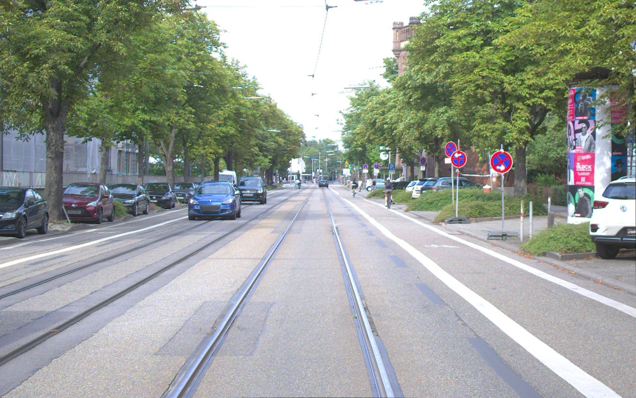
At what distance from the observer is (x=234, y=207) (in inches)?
1689

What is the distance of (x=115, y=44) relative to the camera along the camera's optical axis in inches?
1477

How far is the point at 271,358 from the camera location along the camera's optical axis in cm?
950

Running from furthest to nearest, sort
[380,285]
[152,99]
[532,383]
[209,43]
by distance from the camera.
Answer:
[209,43]
[152,99]
[380,285]
[532,383]

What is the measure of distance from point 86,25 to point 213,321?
2432 cm

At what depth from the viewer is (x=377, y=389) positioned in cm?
822

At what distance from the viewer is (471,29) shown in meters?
43.3

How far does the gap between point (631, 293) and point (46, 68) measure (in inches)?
858

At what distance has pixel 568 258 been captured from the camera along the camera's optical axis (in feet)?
71.5

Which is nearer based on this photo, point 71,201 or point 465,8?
point 71,201

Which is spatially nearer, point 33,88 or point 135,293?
point 135,293

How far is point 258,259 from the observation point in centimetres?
2111

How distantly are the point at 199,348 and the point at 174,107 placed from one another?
156 feet

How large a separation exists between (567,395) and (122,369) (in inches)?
135

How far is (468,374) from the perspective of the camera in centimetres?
890

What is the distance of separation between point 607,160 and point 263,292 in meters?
16.2

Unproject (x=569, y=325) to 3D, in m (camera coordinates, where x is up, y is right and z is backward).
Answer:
(-1.40, 2.75, -12.27)

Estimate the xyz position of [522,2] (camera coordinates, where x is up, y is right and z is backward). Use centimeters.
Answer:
(711, 770, -4224)

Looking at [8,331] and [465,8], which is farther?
[465,8]

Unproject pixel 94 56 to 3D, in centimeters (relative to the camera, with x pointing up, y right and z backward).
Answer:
(487, -786, -4025)

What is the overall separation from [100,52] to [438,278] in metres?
21.5

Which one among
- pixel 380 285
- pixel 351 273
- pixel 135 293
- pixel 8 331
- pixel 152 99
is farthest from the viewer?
pixel 152 99

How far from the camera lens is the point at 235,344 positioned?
10298mm
